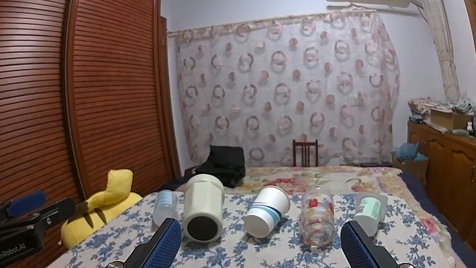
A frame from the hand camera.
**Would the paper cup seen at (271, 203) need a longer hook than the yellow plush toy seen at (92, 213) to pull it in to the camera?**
no

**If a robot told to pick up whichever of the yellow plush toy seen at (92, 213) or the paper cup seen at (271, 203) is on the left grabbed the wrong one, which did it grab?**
the paper cup

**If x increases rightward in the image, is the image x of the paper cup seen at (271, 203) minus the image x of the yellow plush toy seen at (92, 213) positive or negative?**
positive

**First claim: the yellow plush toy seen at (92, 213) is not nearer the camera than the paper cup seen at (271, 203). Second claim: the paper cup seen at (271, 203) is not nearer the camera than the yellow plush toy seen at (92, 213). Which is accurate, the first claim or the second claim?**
the first claim

